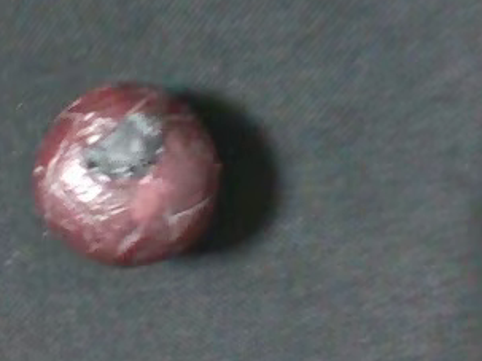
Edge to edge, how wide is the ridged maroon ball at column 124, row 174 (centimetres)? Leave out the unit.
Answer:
6
